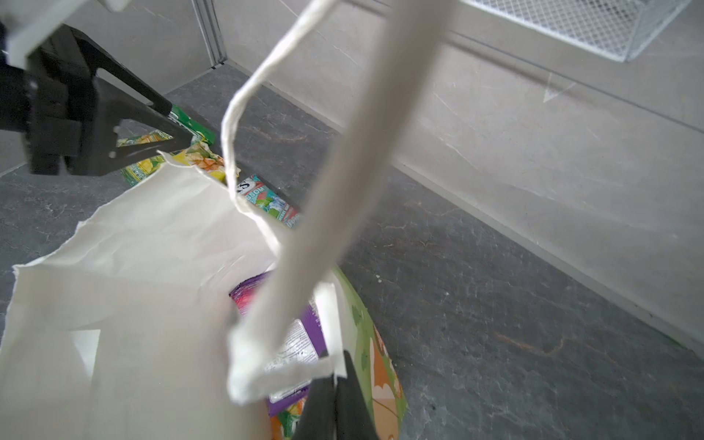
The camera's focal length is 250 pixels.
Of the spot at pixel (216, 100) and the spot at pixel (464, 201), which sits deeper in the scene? The spot at pixel (216, 100).
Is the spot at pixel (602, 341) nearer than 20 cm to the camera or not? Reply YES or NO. NO.
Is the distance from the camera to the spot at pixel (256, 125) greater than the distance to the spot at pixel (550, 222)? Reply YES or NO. YES.
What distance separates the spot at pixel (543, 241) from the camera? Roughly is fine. About 44 cm.
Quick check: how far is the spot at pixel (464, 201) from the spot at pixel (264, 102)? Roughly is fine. About 49 cm.
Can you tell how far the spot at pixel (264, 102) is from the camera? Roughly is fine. About 59 cm.
